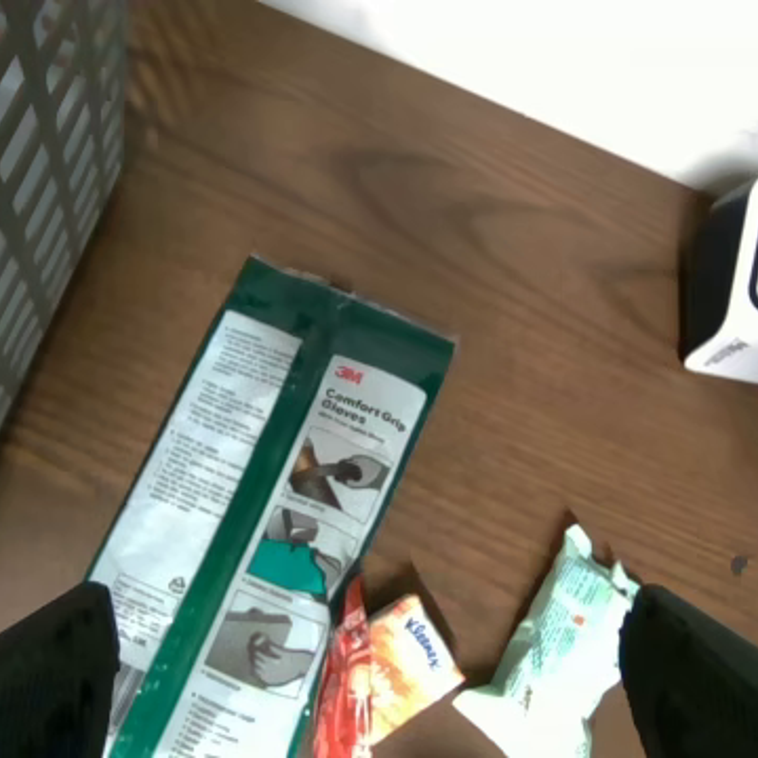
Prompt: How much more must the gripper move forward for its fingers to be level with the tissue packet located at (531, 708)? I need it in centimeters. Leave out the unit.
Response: 17.7

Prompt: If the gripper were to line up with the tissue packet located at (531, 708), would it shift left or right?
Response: right

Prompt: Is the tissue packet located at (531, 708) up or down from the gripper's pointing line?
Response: down

